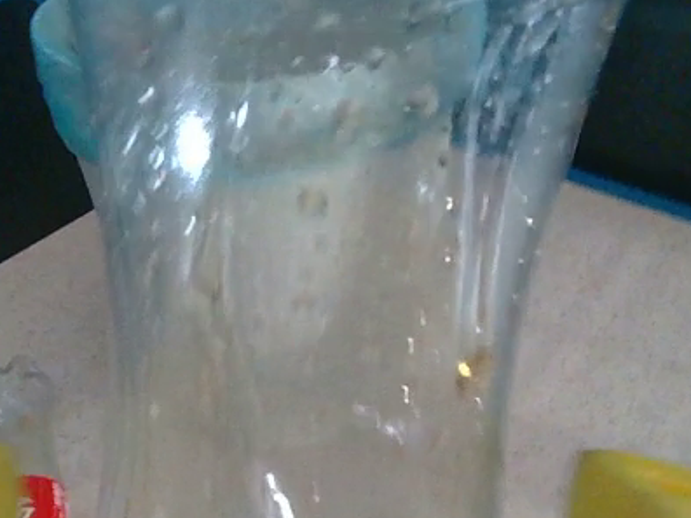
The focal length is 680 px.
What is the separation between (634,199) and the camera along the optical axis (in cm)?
76.5

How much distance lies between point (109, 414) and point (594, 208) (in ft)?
1.725

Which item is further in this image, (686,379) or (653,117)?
(653,117)

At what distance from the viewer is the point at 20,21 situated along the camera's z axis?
59.0 cm

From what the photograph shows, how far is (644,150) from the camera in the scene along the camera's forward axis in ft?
2.484

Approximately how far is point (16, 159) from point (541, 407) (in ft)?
1.732

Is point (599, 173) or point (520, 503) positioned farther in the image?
point (599, 173)

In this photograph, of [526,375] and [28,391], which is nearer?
[28,391]

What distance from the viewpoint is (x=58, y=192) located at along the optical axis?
0.695 meters

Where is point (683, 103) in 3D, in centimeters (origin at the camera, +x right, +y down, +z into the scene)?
(33.7, -15.6, 70.6)

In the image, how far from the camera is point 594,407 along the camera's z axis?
1.765 feet

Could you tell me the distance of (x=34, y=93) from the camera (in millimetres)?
629

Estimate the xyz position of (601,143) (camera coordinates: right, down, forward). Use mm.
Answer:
(283, -129, 782)

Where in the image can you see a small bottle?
[21,490]

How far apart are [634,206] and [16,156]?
636 millimetres

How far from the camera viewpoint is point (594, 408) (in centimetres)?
53.6

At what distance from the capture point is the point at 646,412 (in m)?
0.534

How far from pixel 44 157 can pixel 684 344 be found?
61.6cm
